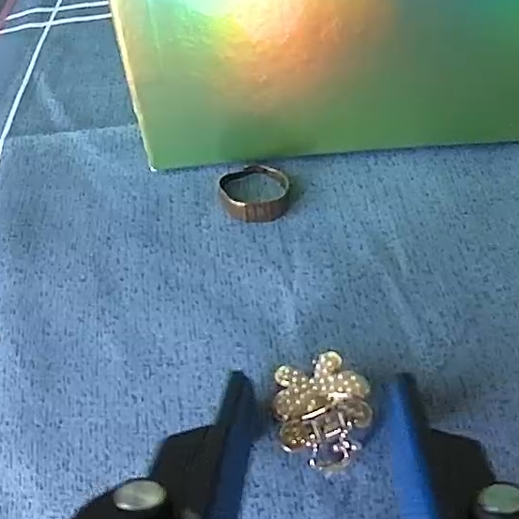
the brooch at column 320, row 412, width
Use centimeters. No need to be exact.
2 centimeters.
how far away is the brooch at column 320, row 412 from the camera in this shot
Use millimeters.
120 millimeters.
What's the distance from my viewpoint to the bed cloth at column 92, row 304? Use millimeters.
145 millimeters.
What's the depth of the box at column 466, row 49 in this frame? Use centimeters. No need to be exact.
15 centimeters.
